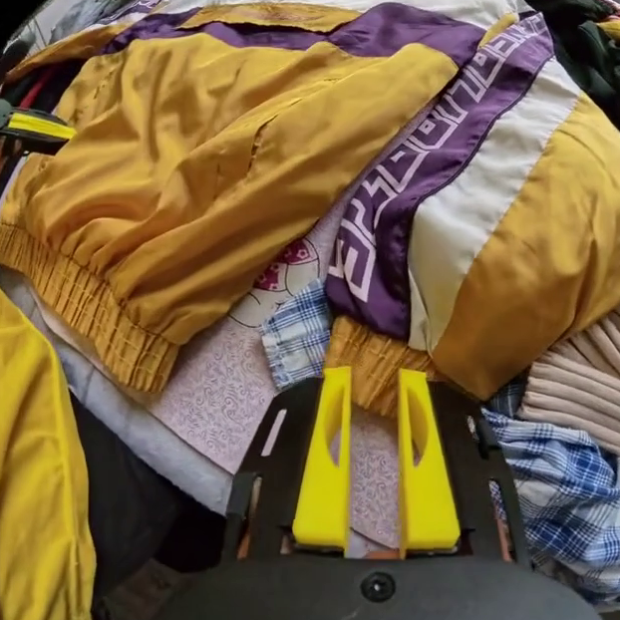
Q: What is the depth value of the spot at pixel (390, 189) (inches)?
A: ~6.8 in
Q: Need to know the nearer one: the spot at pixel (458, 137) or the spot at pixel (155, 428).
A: the spot at pixel (458, 137)
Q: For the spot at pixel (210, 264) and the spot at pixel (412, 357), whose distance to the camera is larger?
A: the spot at pixel (210, 264)
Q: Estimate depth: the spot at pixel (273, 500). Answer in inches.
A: ~2.4 in
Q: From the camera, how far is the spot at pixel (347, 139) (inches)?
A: ~5.9 in
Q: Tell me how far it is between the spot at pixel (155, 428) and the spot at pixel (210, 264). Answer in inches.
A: ~5.6 in
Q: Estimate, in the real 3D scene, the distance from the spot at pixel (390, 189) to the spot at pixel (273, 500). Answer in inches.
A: ~7.2 in
